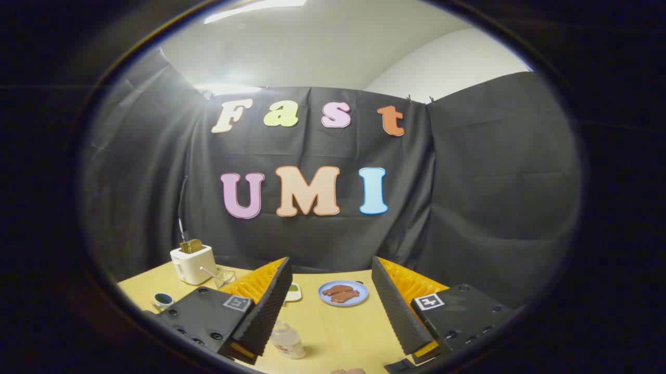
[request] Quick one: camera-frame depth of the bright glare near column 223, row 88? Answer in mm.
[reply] Close to 935 mm.
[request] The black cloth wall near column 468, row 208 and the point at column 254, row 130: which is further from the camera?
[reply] The point at column 254, row 130 sits farther back.
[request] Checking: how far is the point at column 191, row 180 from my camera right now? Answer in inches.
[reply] I'd say 36.3 in.
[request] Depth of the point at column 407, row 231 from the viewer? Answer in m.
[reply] The camera is 0.899 m from the point at column 407, row 231.
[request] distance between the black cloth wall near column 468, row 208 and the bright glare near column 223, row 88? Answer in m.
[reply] Looks like 2.010 m.
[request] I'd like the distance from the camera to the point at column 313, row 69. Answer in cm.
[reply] Roughly 100.2 cm from the viewpoint.
